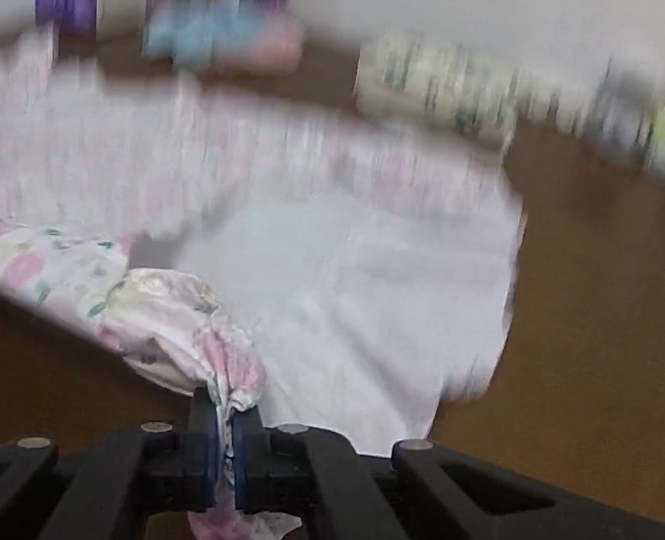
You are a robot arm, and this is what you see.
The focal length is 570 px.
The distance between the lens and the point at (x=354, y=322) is 309 millimeters.
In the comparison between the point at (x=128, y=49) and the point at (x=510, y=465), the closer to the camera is the point at (x=510, y=465).
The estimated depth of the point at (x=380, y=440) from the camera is 252 millimeters.
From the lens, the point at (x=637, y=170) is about 620 millimeters away.
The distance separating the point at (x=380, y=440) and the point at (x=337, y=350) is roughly 57 millimeters.
